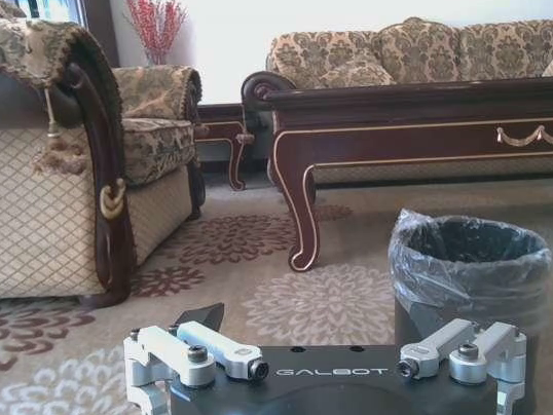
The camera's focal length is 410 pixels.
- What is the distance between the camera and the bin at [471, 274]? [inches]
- 19.8 inches.
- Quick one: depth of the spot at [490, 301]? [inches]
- 19.9 inches.
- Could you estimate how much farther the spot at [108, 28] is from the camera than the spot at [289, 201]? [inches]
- 71.6 inches.
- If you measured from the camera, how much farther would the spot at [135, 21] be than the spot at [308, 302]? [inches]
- 71.9 inches.
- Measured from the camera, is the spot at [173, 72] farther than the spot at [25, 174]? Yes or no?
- Yes.
